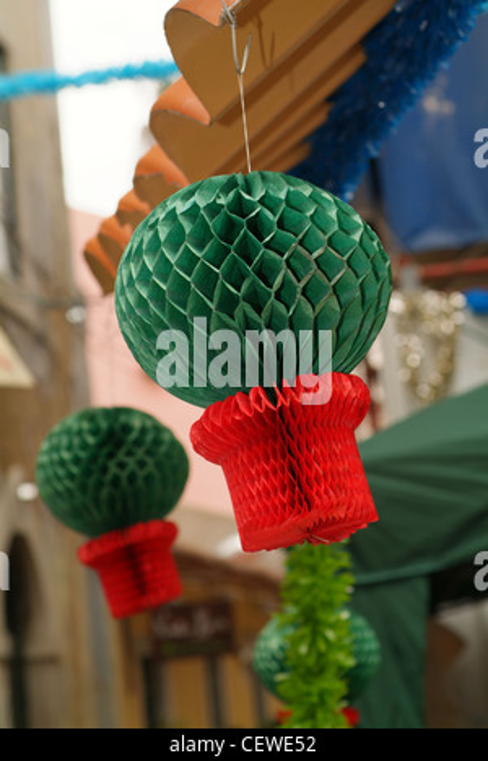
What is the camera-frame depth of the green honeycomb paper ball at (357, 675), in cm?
278.3
